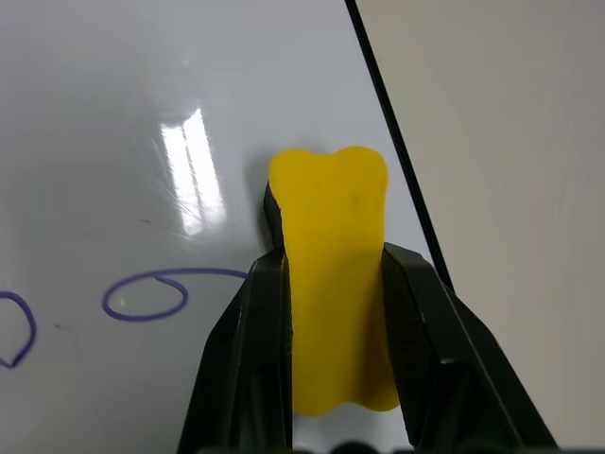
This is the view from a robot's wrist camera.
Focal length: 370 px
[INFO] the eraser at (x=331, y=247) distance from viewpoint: 92 millimetres
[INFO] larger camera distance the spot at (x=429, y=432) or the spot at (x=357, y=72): The spot at (x=357, y=72)
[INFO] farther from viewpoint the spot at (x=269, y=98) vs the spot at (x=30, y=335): The spot at (x=269, y=98)
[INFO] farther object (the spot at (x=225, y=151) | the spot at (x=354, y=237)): The spot at (x=225, y=151)
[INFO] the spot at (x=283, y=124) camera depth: 130 millimetres
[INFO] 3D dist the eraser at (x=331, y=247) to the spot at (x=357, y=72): 76 millimetres
